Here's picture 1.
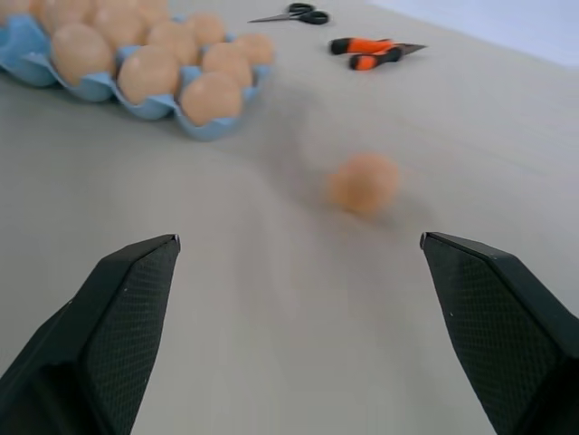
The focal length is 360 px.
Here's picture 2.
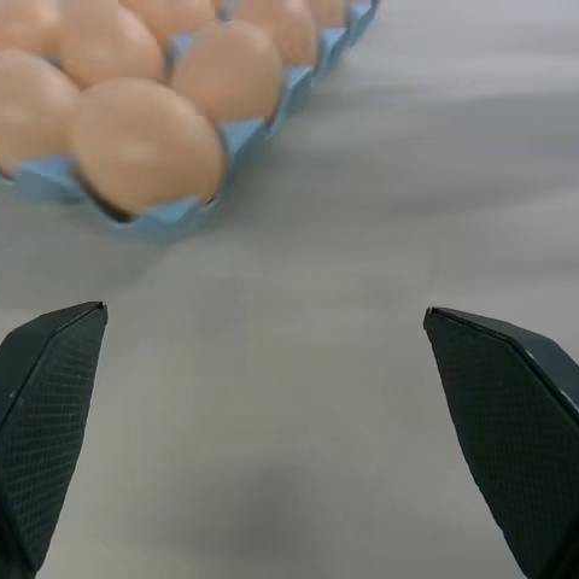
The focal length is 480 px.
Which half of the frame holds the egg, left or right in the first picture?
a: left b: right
a
